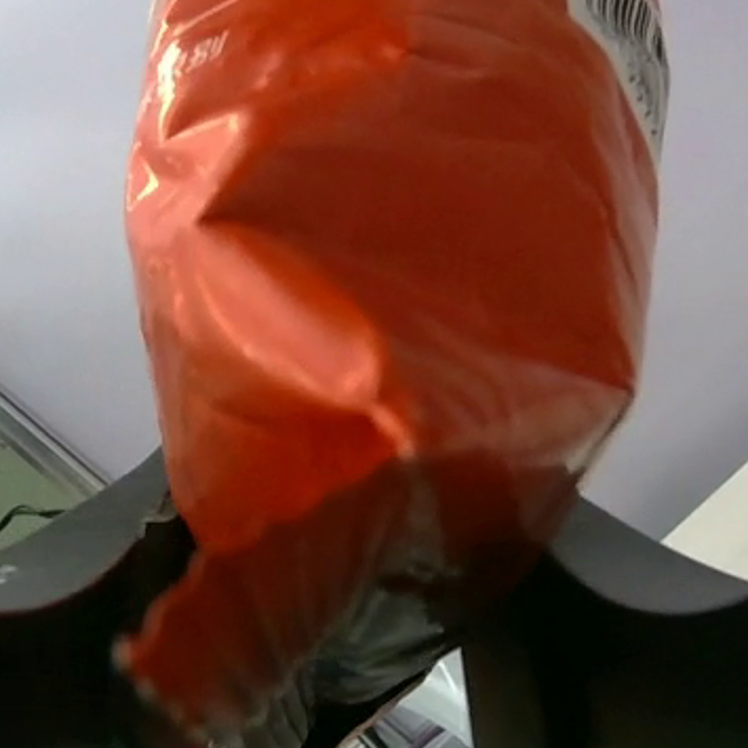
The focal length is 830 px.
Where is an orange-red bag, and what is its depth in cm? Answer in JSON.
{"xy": [392, 188], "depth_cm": 7.9}
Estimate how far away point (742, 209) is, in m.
0.729
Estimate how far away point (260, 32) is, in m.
0.088
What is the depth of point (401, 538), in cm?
7.6
